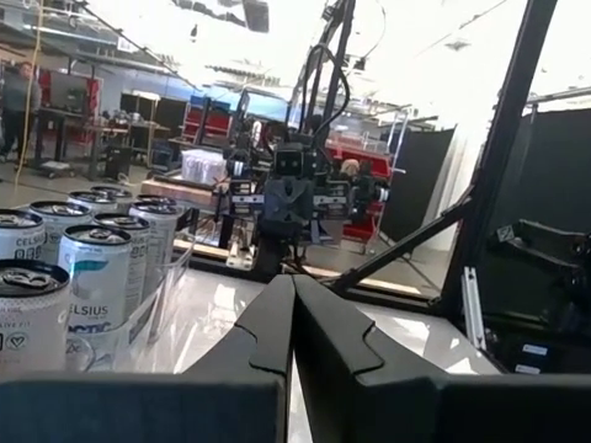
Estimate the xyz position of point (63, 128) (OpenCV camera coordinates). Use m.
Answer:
(-2.643, -1.062, 4.318)

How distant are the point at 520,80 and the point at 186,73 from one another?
393.3cm

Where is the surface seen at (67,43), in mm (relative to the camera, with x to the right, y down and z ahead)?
(-2503, -1956, 4156)

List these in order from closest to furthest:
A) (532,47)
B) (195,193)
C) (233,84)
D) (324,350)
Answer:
1. (324,350)
2. (532,47)
3. (195,193)
4. (233,84)

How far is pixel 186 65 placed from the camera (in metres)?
4.08

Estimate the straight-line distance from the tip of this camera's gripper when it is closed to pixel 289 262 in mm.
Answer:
694

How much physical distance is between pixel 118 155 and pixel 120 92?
68.5cm

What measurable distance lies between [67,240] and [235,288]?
0.43 meters

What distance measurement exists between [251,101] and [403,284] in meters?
3.35

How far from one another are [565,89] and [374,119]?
5.139 feet

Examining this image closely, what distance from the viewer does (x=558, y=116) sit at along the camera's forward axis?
2414mm

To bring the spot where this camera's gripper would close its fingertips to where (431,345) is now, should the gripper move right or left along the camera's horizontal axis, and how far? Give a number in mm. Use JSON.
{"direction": "right", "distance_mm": 215}

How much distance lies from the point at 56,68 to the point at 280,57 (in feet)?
8.24

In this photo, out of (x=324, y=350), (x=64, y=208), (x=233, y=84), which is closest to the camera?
(x=324, y=350)

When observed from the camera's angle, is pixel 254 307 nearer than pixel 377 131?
Yes

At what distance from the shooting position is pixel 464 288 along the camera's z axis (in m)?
0.78

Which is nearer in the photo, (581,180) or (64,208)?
(64,208)

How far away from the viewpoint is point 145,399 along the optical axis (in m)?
0.03

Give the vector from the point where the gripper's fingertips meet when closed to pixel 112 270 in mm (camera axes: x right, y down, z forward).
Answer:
(-146, 19, 195)

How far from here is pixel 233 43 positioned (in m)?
3.98

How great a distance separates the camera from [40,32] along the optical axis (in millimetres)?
4072

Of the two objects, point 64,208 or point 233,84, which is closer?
point 64,208

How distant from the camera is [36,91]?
4181 millimetres

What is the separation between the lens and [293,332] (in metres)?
0.08

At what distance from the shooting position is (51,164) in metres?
4.37

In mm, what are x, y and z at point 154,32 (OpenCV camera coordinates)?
(-1471, -1974, 4044)

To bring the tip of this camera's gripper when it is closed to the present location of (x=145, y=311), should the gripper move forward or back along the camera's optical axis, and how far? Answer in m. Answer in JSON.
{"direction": "forward", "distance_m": 0.252}
